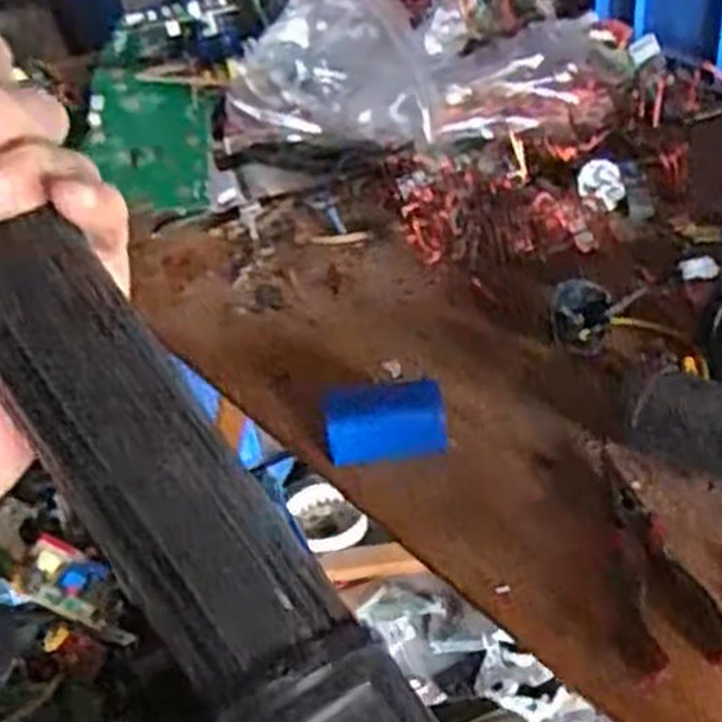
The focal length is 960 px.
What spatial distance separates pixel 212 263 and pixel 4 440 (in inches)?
18.00

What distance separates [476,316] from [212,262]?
0.711 feet

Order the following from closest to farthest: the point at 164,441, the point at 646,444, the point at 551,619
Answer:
the point at 164,441
the point at 551,619
the point at 646,444

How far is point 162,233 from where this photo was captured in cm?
80.1

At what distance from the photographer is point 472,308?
0.660 m

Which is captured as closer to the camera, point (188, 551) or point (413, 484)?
point (188, 551)

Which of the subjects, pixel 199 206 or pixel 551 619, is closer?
pixel 551 619

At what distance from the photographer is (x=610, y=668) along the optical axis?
1.440 ft

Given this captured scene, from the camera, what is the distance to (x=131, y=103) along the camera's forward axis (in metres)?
0.852

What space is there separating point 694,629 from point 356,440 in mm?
223

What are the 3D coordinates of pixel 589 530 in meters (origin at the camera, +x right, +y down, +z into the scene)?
(0.124, 0.092, 0.505)

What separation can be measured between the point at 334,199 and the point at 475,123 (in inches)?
4.89

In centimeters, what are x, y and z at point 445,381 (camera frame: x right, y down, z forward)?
(5.6, 1.6, 62.7)

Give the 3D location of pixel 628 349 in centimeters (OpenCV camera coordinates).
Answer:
(17.6, -0.6, 62.6)

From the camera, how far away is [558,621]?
46.6cm

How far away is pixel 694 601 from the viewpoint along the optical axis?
45.7 centimetres

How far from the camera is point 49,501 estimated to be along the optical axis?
2.948 feet

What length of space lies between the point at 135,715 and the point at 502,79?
0.587 meters

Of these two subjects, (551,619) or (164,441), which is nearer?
(164,441)

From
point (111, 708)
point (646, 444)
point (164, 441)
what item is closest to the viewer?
point (164, 441)

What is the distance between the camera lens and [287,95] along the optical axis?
0.803 metres

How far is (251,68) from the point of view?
2.647 feet

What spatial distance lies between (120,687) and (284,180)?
42.8cm
